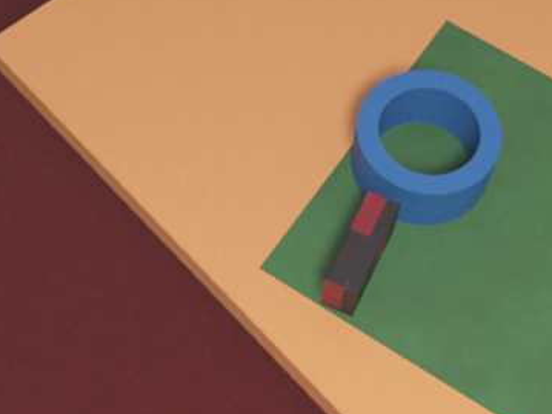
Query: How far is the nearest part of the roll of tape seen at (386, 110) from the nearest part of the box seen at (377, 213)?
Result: About 0.9 centimeters.
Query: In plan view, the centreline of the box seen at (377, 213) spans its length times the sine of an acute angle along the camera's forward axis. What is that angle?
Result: About 65°.
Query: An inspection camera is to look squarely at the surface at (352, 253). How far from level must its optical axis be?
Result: About 90°.
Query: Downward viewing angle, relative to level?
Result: About 61°.
